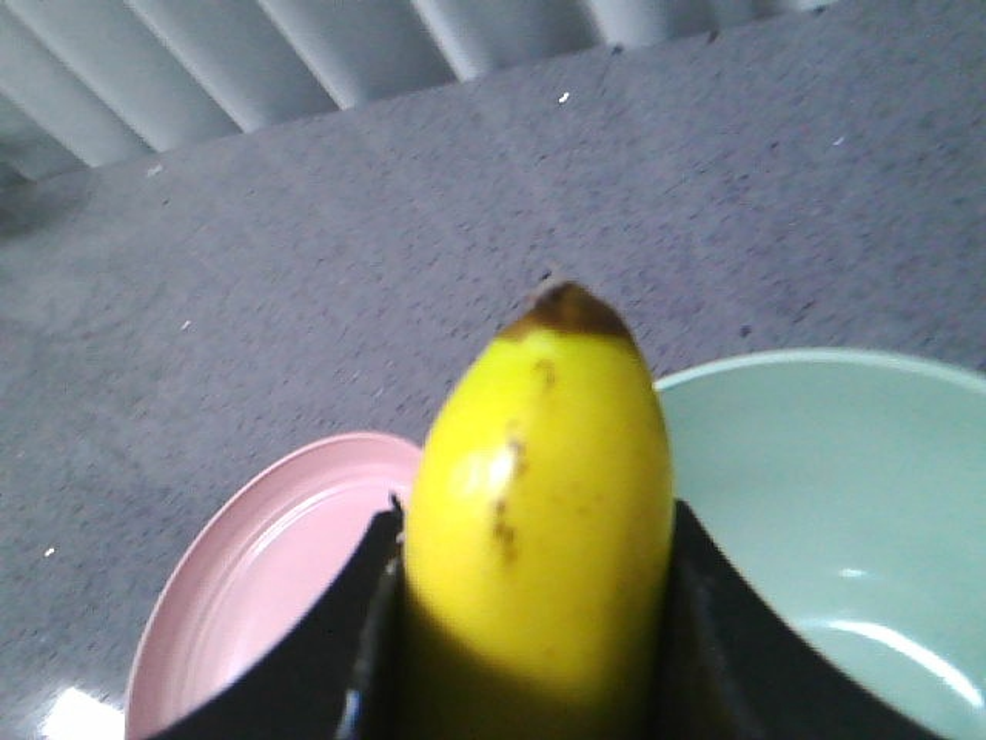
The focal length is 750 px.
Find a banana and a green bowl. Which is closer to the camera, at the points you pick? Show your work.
Banana: at (539, 524), depth: about 7.9 cm
Green bowl: at (829, 466), depth: about 23.5 cm
Depths: 7.9 < 23.5
Closer to the camera: banana
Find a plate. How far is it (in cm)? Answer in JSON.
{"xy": [238, 592], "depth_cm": 40.5}
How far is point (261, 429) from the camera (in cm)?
48.9
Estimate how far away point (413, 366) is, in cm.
45.1
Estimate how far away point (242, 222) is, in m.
0.68
